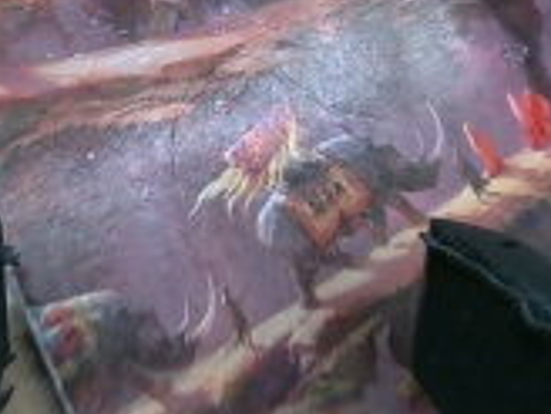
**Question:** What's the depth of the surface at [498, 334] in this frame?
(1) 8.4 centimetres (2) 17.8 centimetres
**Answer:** (1) 8.4 centimetres

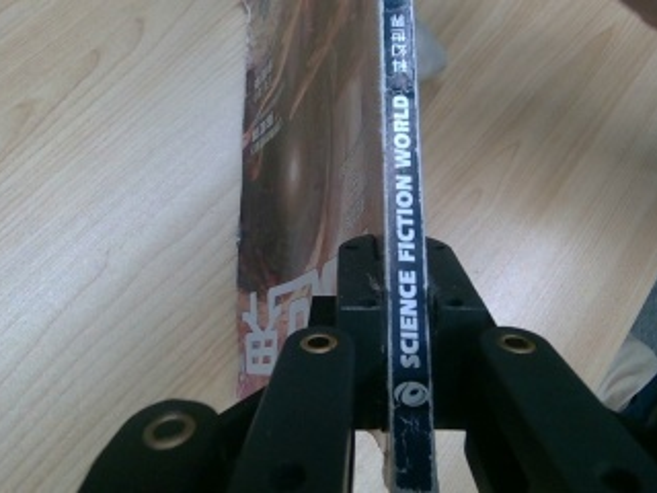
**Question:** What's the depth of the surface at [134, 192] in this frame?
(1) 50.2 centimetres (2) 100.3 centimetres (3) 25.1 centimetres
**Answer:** (3) 25.1 centimetres

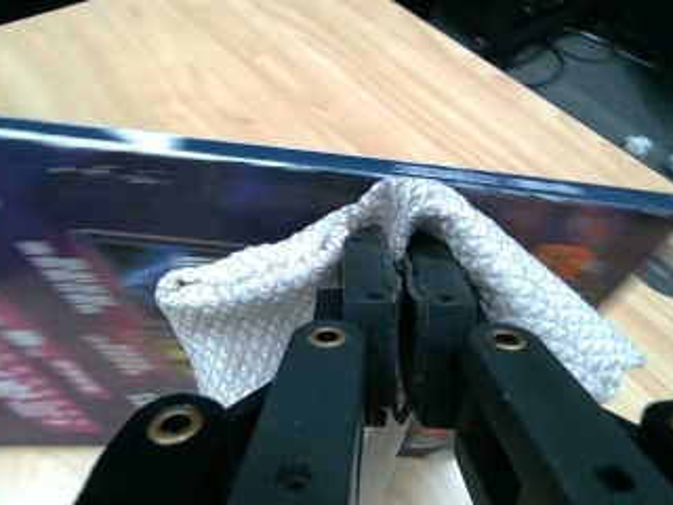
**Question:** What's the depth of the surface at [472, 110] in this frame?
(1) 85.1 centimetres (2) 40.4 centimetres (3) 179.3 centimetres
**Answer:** (2) 40.4 centimetres

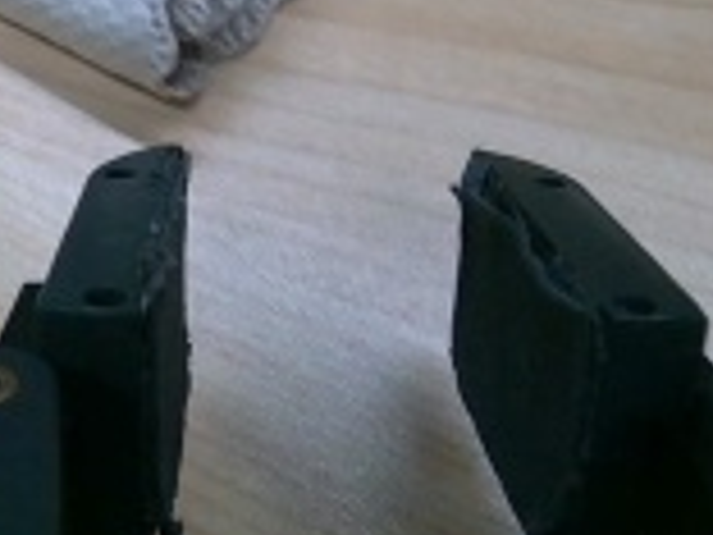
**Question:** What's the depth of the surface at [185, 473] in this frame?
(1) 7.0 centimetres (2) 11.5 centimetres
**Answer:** (2) 11.5 centimetres

